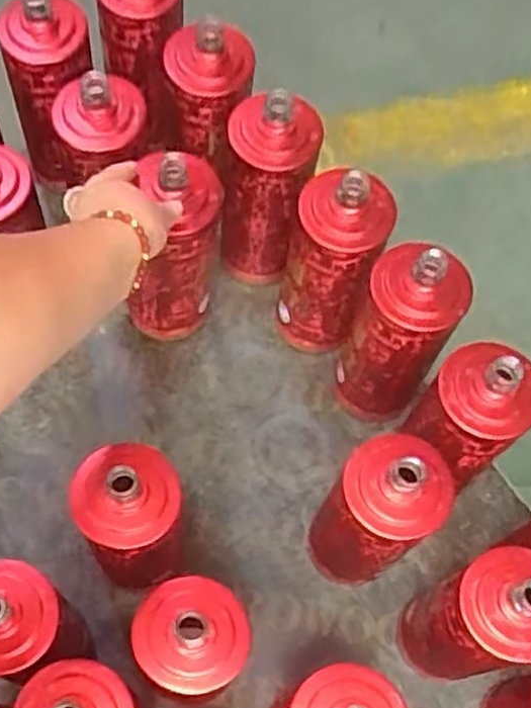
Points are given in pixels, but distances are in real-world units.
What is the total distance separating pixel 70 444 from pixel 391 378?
1.086 ft

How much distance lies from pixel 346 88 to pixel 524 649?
1.189 metres

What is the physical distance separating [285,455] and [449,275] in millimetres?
241

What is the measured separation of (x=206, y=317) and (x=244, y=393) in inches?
3.97

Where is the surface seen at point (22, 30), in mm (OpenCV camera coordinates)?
(-237, -298, 783)

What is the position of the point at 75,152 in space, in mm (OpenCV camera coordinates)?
(-180, -180, 740)

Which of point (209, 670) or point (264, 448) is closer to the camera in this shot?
point (209, 670)

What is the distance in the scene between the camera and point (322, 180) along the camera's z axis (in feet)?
2.365

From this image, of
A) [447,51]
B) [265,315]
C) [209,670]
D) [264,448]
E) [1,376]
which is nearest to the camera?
[1,376]

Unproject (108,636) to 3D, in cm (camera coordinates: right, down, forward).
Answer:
(-15.3, 27.4, 67.2)

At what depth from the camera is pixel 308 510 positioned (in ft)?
2.467

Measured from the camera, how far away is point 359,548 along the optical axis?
60.7cm

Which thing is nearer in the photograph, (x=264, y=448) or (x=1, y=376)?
(x=1, y=376)

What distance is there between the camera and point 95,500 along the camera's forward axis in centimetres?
53.1

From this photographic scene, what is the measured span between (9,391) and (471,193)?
884 mm

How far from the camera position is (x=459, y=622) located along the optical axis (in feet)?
1.796

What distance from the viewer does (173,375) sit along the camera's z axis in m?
0.809

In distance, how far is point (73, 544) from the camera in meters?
0.693

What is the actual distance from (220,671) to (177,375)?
1.253 feet

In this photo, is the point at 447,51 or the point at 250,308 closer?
the point at 250,308

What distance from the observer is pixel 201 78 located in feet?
2.608

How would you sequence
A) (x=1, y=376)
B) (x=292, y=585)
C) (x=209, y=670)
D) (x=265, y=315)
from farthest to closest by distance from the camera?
1. (x=265, y=315)
2. (x=292, y=585)
3. (x=209, y=670)
4. (x=1, y=376)

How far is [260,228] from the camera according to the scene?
2.642 feet
